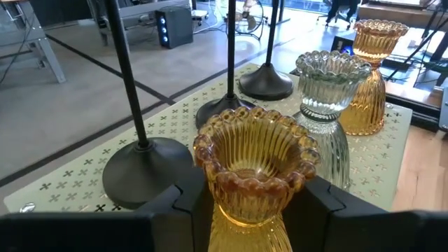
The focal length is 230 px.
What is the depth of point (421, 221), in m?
0.04
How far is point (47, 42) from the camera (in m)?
2.31
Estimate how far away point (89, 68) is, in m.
2.81
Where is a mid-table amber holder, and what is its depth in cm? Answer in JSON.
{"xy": [257, 157], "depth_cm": 10.2}
